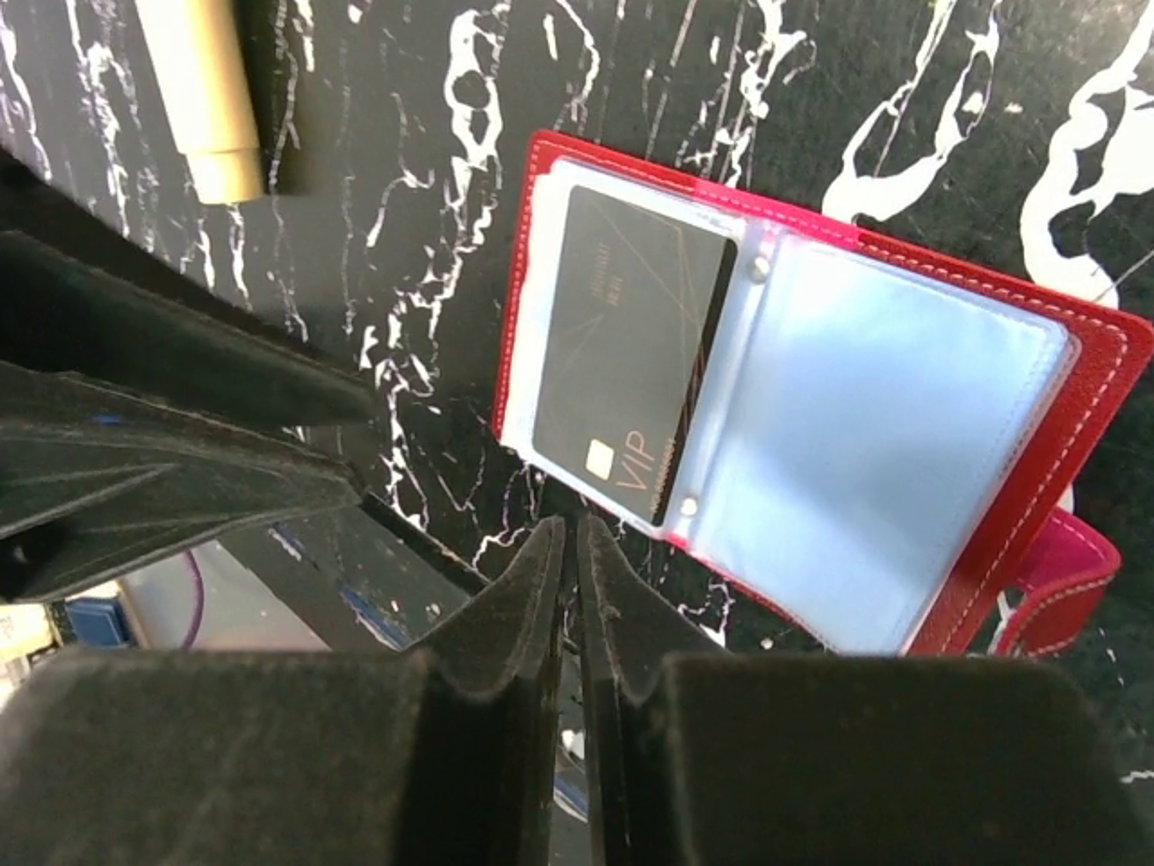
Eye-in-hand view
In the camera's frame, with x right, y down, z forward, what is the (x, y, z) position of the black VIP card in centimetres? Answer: (1.7, -4.3, 18.4)
